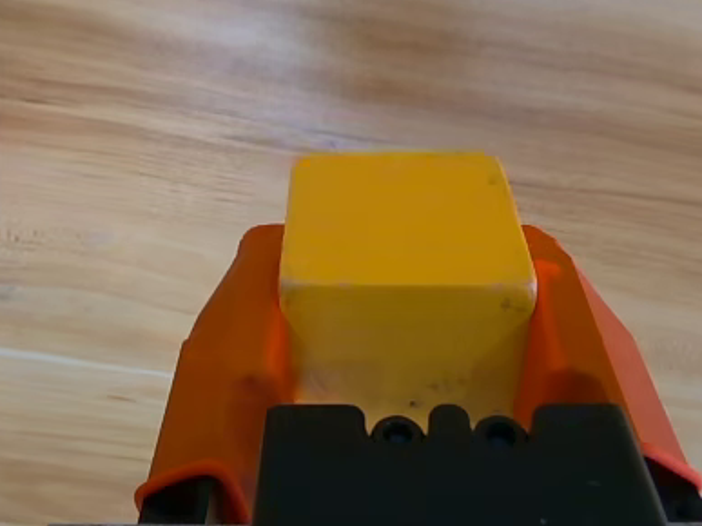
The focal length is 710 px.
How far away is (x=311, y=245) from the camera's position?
0.410 feet

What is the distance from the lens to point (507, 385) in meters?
0.132

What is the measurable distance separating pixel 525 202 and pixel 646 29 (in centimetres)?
6.3

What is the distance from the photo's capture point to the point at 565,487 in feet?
0.252

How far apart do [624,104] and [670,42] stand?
2.2cm

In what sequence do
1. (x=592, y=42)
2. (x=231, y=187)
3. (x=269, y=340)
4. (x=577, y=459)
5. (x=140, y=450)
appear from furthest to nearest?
(x=140, y=450)
(x=231, y=187)
(x=592, y=42)
(x=269, y=340)
(x=577, y=459)

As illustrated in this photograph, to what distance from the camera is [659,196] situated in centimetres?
22.6

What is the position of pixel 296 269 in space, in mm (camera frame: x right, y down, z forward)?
(-9, 1, 122)

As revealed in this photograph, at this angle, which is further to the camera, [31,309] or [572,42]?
[31,309]

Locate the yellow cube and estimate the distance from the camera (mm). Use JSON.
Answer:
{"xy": [403, 263], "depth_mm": 121}

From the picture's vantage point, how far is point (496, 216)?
12.9 centimetres

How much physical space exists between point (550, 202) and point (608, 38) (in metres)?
0.054

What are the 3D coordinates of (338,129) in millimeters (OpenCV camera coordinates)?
(-4, -41, 217)

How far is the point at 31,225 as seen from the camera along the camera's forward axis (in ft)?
0.773

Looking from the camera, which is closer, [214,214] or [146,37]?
[146,37]

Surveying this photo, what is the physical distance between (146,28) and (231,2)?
2.6 cm

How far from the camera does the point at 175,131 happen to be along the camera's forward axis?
218mm

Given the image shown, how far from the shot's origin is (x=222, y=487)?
96mm
